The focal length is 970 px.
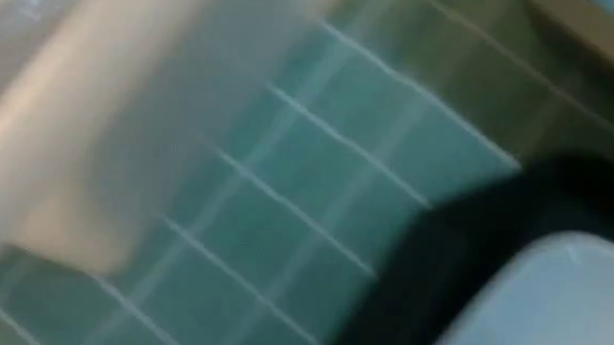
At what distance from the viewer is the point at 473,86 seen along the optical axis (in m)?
0.446

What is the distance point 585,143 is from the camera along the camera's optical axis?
427mm

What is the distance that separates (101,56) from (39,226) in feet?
0.275

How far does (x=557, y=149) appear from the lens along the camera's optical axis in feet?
1.405

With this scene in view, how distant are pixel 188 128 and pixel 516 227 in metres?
0.143

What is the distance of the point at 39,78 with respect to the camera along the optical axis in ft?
1.015

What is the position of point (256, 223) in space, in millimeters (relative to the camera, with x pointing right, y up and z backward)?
(-22, -23, -438)

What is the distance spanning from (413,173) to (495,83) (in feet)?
0.188

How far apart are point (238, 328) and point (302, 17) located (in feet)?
0.464

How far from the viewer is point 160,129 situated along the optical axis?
39.8cm

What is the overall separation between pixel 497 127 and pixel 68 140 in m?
0.198

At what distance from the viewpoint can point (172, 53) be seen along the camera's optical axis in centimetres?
36.8

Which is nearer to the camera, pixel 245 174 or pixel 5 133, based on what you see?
pixel 5 133

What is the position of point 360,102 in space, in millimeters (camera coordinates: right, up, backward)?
(25, 32, -452)

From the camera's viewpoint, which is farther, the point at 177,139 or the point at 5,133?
the point at 177,139

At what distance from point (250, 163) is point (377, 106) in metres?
0.064

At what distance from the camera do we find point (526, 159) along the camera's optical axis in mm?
429

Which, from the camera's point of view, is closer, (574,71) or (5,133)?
(5,133)

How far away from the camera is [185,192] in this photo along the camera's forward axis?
1.469ft

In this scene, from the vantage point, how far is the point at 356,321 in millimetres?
397

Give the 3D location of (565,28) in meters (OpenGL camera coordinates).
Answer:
(0.092, 0.052, -0.348)
